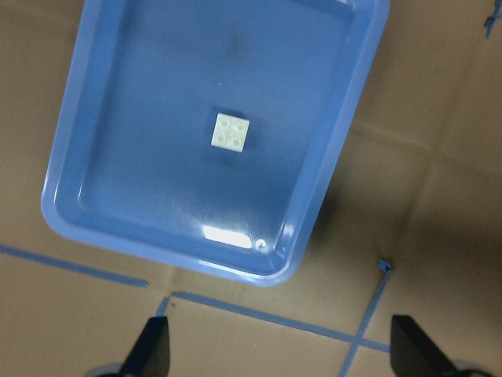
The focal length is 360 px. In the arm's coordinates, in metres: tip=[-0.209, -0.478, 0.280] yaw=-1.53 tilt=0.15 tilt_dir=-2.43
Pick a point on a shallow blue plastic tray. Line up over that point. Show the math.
Shallow blue plastic tray: at (140, 184)
Going straight down, the gripper lands at: (240, 185)
Gap right in the picture ~ -0.118 m
Gap up in the picture ~ 0.005 m
Picture right, in the arm's axes = (cos(yaw), sin(yaw)) = (cos(-1.53), sin(-1.53)) = (0.041, -0.999)
Picture up, in the arm's axes = (-sin(yaw), cos(yaw)) = (0.999, 0.041)
Move = gap right * picture right + gap up * picture up = -0.118 * (0.041, -0.999) + 0.005 * (0.999, 0.041) = (0.000, 0.118) m
Goal = tip + move = (-0.209, -0.478) + (0.000, 0.118) = (-0.209, -0.360) m
Distance to move = sqrt(0.000**2 + 0.118**2) = 0.118 m
Already lined up (within 0.02 m)? 0.118 >= 0.02, so no
